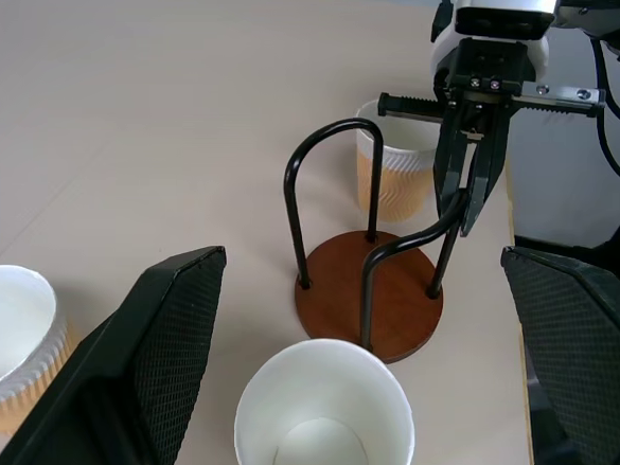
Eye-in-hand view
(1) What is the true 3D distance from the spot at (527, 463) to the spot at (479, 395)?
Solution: about 4.3 cm
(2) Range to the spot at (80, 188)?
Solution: about 38.6 cm
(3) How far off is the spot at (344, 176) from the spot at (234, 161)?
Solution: about 10.8 cm
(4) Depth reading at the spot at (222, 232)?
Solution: about 34.9 cm
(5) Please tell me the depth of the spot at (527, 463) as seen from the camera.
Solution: about 23.8 cm
